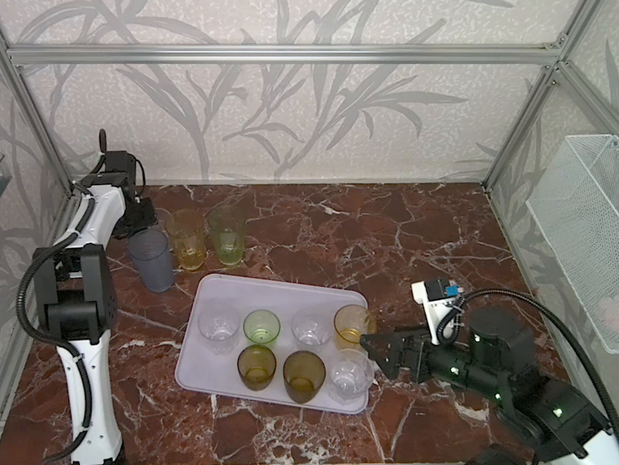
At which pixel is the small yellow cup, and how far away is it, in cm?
(348, 328), 92.9 cm
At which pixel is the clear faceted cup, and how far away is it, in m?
(219, 326), 0.952 m
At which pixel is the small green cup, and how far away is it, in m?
(260, 326), 0.930 m
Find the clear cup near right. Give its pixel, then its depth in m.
(311, 330), 0.955 m
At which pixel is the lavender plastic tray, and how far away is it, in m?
(259, 337), 0.938 m
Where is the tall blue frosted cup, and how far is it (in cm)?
(153, 256), 91.5 cm
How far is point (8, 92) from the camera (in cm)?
100.7
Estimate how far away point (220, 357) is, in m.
0.92
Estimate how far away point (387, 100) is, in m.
1.09
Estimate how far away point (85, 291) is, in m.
0.61
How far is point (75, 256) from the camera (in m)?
0.63
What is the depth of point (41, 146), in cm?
113.5
